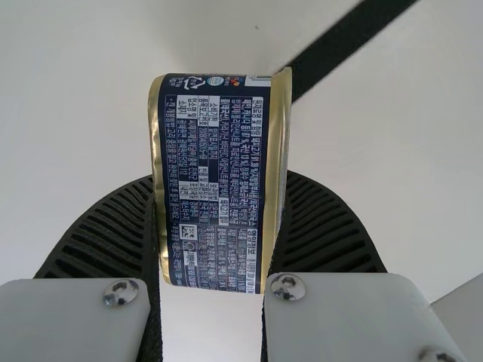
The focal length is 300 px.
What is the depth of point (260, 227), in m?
0.100
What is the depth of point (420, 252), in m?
0.314
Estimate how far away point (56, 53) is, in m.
0.181
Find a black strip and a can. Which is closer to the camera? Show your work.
Black strip: pixel (371, 15), depth: about 19.7 cm
Can: pixel (219, 127), depth: about 9.2 cm
Compare the depths: 9.2 < 19.7
Answer: can
